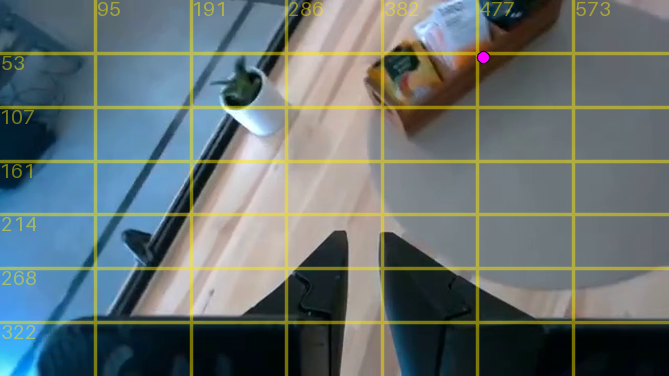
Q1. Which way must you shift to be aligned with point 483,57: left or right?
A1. Right.

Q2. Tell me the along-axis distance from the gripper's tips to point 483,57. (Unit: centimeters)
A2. 34.6 cm.

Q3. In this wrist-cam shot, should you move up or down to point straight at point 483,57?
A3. Up.

